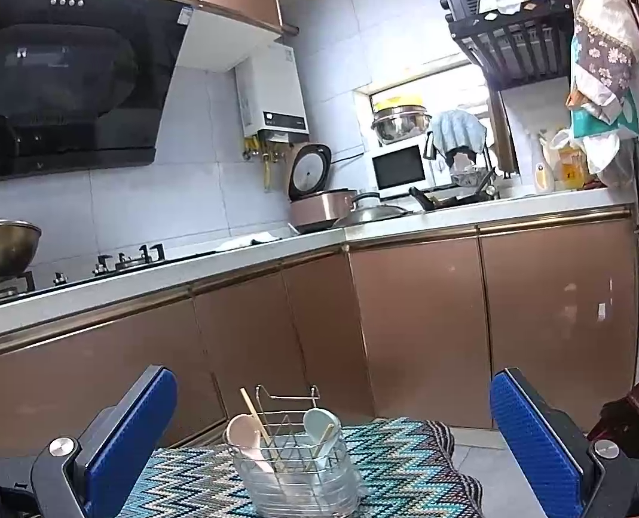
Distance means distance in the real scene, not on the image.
<question>how far between the spot at (319, 87) and the spot at (170, 494)</question>
<answer>188.5 cm.</answer>
<question>Please identify which of the spot at (281, 474) and the spot at (532, 166) is nearest the camera.</question>
<answer>The spot at (281, 474).</answer>
<question>how far away is the spot at (385, 261) from the camera in this shot</question>
<answer>114.0 cm.</answer>
